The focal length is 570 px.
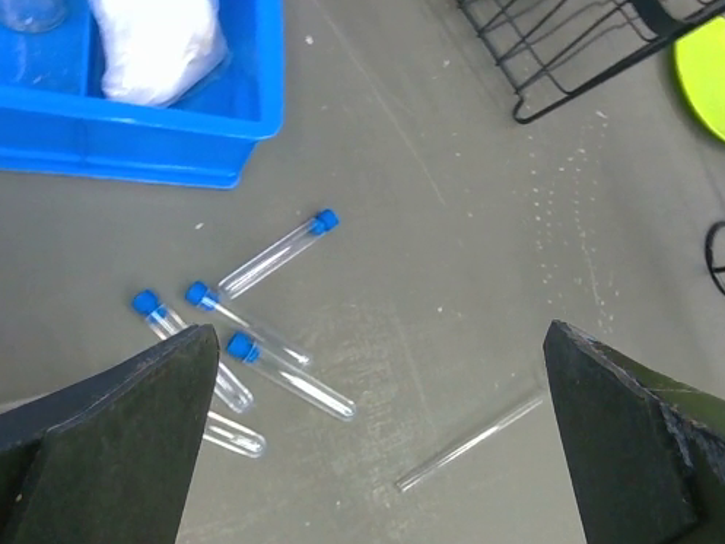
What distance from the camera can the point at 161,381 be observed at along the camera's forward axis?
11.5 cm

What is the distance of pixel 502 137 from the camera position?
453mm

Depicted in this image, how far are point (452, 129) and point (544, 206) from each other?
0.322 feet

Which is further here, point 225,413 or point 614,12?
point 614,12

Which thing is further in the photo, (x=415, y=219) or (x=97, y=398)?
(x=415, y=219)

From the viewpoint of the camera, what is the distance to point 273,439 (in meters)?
0.33

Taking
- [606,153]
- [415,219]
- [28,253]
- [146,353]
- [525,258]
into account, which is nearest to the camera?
[146,353]

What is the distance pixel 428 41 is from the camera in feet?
1.46

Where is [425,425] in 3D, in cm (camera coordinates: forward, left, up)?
(37.2, -4.1, -10.0)

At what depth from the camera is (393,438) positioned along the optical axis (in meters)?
0.36

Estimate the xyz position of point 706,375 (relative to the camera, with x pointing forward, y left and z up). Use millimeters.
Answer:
(486, -299, -90)

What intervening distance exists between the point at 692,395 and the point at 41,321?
303 millimetres

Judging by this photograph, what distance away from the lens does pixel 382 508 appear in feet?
1.15

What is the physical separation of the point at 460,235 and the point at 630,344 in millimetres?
177

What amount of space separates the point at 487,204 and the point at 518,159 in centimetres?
5.4

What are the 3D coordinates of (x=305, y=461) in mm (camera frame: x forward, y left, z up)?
(337, 33, -111)

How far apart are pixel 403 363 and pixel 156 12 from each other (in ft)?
0.82

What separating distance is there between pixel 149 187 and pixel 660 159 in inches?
17.67

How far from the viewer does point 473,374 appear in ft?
1.29

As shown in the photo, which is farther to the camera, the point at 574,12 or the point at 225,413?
the point at 574,12

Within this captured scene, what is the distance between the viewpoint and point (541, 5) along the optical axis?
500 millimetres

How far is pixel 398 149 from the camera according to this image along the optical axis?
0.41 meters

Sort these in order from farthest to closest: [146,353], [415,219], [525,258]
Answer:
[525,258], [415,219], [146,353]
